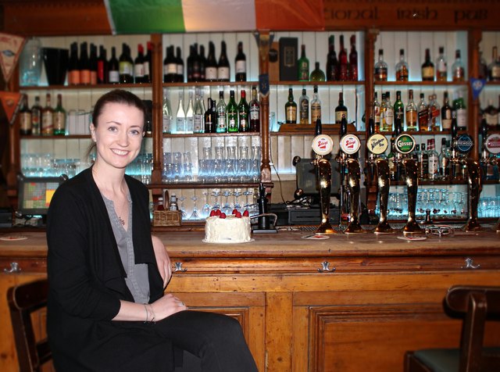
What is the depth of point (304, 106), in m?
4.39
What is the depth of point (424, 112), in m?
4.39
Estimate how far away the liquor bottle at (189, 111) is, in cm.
437.9
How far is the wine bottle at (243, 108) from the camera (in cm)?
432.4
